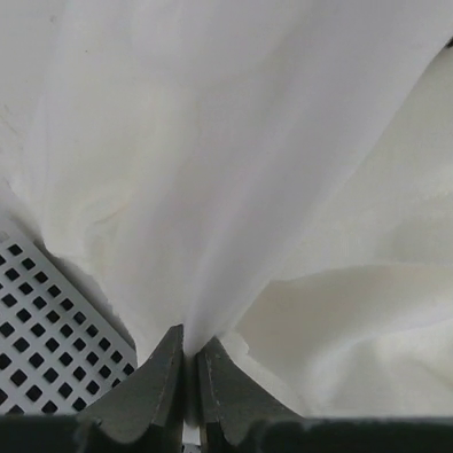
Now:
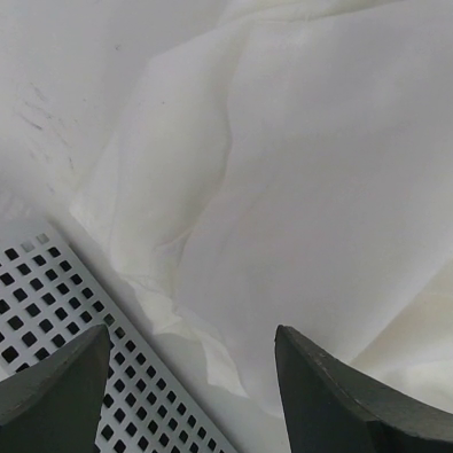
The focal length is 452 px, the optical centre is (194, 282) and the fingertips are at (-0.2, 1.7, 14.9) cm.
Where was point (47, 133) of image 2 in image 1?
out of view
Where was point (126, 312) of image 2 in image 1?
[100, 308]
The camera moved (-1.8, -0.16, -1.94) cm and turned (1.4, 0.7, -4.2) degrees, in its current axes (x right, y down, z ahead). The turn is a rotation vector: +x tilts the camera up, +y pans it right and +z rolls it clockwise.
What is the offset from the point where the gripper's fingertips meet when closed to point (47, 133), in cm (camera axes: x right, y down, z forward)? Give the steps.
Match in image 1: out of view, so can't triangulate
Depth ≈ 25.2 cm
Right of the camera = (x − centre x) × depth / focal length = (47 − 194) × 25.2 / 452 = -8.2 cm
Down from the camera = (y − centre y) × depth / focal length = (133 − 282) × 25.2 / 452 = -8.3 cm
Offset = (right, down, depth) − fingertips = (-8.2, -8.3, 25.2) − (-0.2, 1.7, 14.9) = (-8.0, -10.0, 10.3) cm
Would the fingertips close on that exact spot? no
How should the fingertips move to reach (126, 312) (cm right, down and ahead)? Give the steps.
Match in image 1: (100, 308)
Lens distortion: small
Corrected for the turn = (100, 308) rotated by (-1.4, -0.7, 4.2) degrees = (92, 312)
Parallax in x = 92 − 126 = -34 px
Pixels from centre = 92 − 194 = -102 px
Depth = (focal length × move right − pixels from centre × move ahead) / parallax = (452 × (-1.8) − (-102) × (-1.94)) / (-34) = (-813.6 − 197.88) / (-34) = -1011.48 / (-34) = 29.7 cm
Right of the camera = (x − centre x) × depth / focal length = (126 − 194) × 29.7 / 452 = -4.5 cm
Down from the camera = (y − centre y) × depth / focal length = (312 − 282) × 29.7 / 452 = 2.0 cm
Offset = (right, down, depth) − fingertips = (-4.5, 2.0, 29.7) − (-0.2, 1.7, 14.9) = (-4.3, 0.3, 14.8) cm
Would the fingertips close on that exact spot? no
